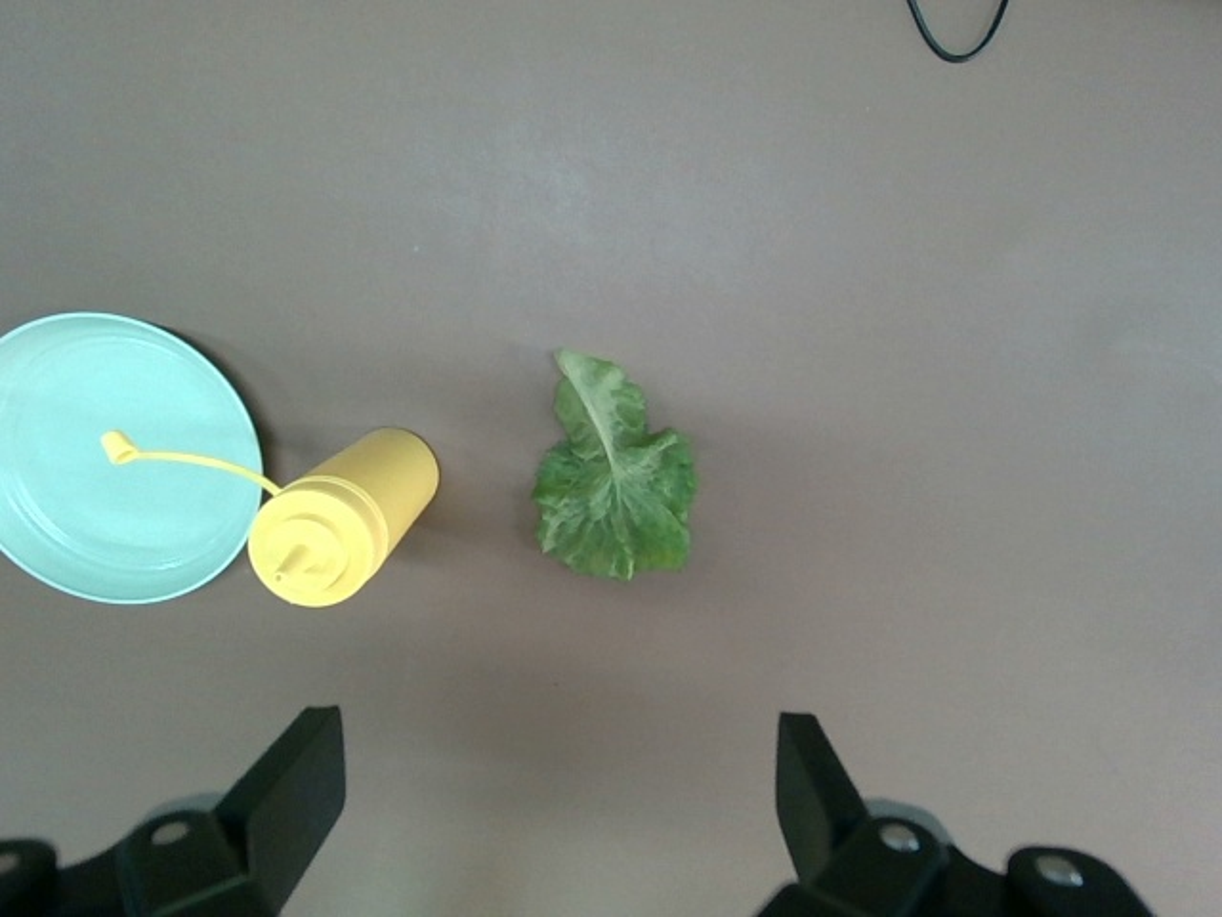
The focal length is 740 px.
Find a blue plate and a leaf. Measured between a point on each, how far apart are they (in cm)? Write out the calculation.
Blue plate: pixel (142, 530), depth ≈ 51.8 cm
Leaf: pixel (613, 495), depth ≈ 51.5 cm
Offset across the image ≈ 33.4 cm
Depth offset = 51.8 - 51.5 = 0.3 cm
Total distance = √(offset across the image² + depth offset²) = √(33.4² + 0.3²) = 33.4 cm
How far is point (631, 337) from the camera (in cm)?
50.7
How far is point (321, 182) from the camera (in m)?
0.48
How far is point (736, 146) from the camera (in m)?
0.48
